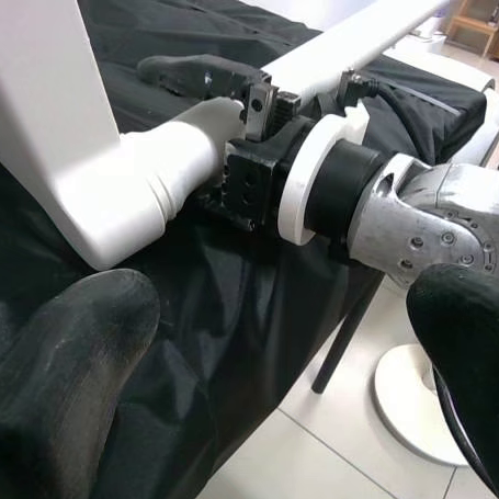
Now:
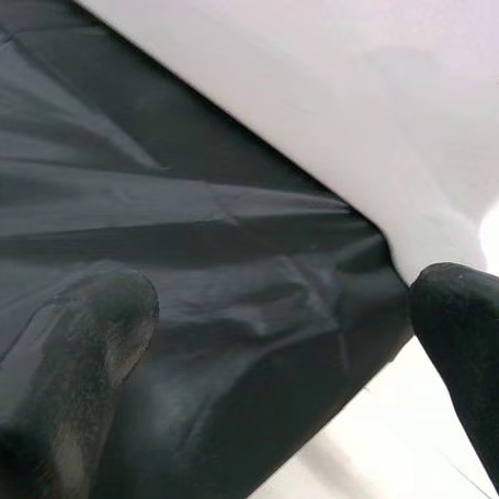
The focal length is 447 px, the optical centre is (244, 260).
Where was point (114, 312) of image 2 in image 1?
on the gripper
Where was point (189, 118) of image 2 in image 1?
hidden
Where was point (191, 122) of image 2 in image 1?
hidden
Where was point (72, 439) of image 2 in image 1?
on the gripper
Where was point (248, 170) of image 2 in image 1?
hidden
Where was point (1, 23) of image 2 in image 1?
out of view
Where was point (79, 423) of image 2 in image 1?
on the gripper
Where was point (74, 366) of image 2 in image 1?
on the gripper
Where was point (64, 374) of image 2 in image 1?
on the gripper
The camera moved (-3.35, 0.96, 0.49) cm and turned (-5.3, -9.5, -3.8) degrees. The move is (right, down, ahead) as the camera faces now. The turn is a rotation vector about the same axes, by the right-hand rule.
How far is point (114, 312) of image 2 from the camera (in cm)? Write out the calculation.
In image 1: it moves with the camera, so can't triangulate
Depth ~ 8.0 cm
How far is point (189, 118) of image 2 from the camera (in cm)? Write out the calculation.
In image 1: hidden, so can't triangulate
Depth ~ 27.1 cm
